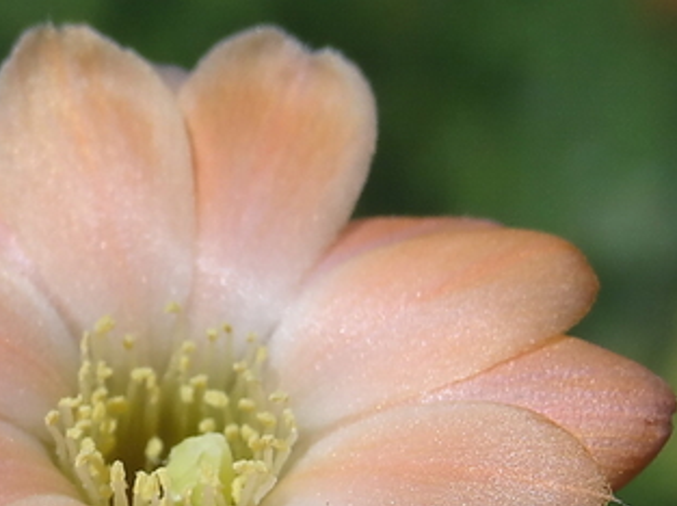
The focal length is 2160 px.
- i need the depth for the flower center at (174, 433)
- 10 centimeters or so.
